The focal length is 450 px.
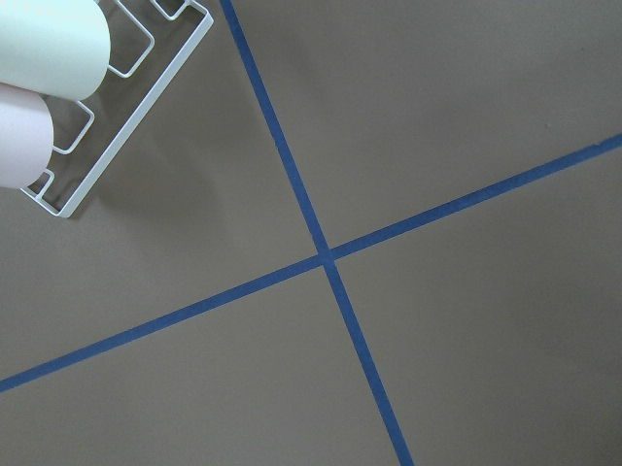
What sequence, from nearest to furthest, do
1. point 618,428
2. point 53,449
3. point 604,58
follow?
point 618,428 < point 604,58 < point 53,449

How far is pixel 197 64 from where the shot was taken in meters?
0.406

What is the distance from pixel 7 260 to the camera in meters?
0.410

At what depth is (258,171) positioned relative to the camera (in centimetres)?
39.0

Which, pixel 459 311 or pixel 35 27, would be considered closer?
pixel 35 27

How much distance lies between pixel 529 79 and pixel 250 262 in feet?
0.905

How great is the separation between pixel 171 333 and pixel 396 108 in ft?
0.886

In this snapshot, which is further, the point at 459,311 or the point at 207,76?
the point at 207,76

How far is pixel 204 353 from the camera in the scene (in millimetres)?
381

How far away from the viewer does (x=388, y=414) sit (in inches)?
14.13

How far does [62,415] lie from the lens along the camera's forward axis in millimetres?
391

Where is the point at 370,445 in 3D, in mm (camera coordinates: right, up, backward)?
(47, -166, -358)

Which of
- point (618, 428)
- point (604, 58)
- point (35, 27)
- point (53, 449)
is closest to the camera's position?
point (35, 27)

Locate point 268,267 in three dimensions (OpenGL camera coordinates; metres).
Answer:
(-0.036, -0.027, -0.381)

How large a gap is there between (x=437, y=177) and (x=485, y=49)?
0.115 metres

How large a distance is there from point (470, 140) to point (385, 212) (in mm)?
91

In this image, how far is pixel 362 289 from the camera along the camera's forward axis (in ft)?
1.213

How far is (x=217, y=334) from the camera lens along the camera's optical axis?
0.381m

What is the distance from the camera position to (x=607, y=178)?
1.165 ft

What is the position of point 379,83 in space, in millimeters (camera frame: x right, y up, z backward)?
(58, 129, -385)

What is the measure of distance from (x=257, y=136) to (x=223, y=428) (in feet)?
0.814

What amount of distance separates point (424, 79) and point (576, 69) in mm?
122

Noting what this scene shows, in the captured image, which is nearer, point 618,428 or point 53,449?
point 618,428
